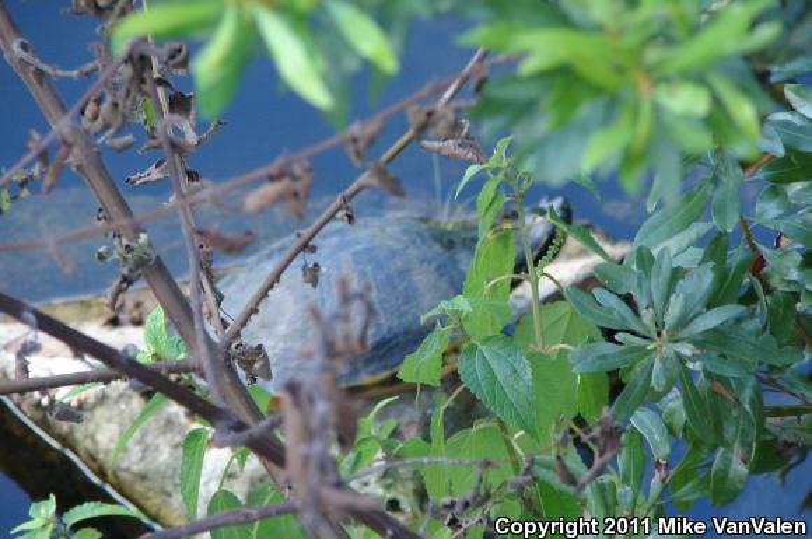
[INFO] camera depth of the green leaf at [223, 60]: 71 cm
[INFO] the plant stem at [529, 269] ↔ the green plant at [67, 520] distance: 47 cm
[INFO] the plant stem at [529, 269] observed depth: 121 cm
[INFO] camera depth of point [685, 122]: 72 cm
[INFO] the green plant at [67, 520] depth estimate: 132 cm
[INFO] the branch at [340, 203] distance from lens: 100 cm
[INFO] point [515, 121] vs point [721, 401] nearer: point [515, 121]
